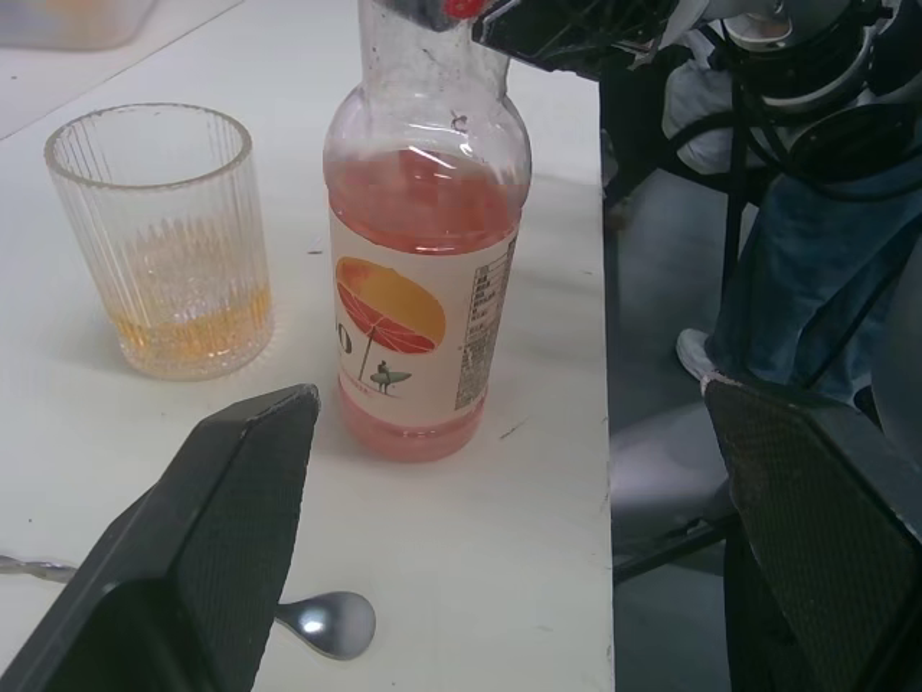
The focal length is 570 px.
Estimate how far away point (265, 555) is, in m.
0.077
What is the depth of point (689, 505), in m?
0.430
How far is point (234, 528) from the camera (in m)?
0.067
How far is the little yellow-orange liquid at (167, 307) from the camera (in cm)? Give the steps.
True size ≈ 6.3 cm
Endpoints: (108, 307), (271, 307)
Size in the image = 271 - 108 = 163 px
Depth = focal length · true size / size in the image = 570 · 6.3 / 163 = 22.0 cm
